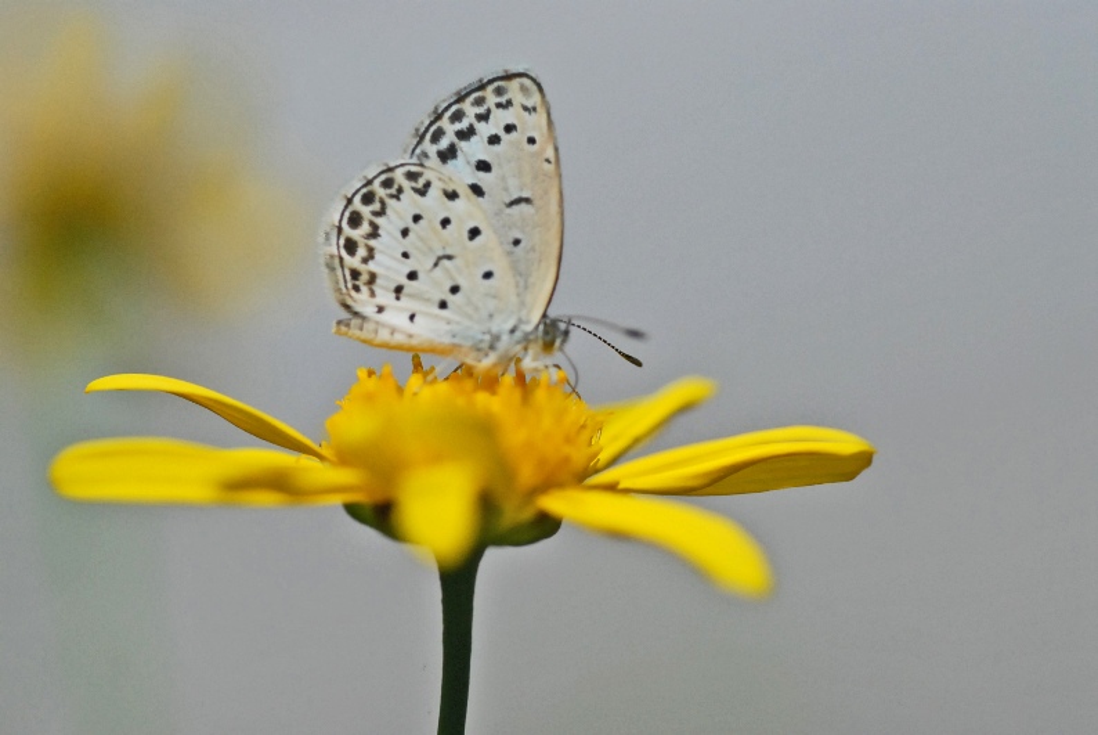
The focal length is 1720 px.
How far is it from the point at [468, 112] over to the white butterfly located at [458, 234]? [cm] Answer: 0.7
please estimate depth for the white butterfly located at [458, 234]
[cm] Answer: 10.4
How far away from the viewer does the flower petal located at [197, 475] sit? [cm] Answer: 8.5
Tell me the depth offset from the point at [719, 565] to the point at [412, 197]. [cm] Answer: 3.1
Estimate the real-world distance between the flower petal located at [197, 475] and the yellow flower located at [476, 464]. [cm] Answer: 1.4
